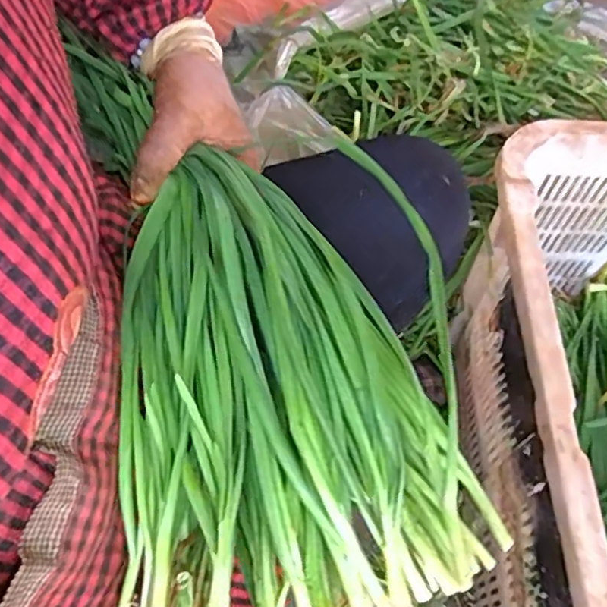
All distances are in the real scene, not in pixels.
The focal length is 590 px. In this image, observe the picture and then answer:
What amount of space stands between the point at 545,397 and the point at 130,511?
0.321 metres

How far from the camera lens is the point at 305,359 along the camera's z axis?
0.302 meters

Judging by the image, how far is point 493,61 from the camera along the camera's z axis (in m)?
0.756

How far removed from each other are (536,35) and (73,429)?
776mm

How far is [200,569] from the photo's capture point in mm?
298

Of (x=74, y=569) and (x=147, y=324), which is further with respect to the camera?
(x=147, y=324)

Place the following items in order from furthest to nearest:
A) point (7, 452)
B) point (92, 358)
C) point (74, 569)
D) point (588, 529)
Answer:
point (588, 529)
point (92, 358)
point (74, 569)
point (7, 452)

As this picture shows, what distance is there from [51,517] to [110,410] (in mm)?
63

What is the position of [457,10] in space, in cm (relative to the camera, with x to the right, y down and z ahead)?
(21.0, -40.2, 82.4)

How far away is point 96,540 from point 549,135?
55.8cm

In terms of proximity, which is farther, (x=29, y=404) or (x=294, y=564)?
(x=294, y=564)

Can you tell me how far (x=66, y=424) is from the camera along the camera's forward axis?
0.284 metres

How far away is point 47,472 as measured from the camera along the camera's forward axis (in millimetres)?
276

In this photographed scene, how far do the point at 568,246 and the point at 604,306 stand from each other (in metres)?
0.093

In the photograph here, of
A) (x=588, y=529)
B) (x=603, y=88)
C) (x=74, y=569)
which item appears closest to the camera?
(x=74, y=569)

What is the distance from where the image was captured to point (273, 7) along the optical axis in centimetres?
129.8

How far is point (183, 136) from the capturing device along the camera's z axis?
359 millimetres

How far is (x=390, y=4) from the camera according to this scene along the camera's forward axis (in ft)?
2.492

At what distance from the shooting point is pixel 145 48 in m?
0.391

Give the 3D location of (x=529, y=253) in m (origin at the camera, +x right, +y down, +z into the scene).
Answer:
(0.198, -0.044, 0.529)

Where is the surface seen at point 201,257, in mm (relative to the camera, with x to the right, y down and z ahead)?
(-58, -26, 333)

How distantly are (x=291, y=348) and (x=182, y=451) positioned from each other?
7.5 centimetres

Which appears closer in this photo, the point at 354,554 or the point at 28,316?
the point at 28,316
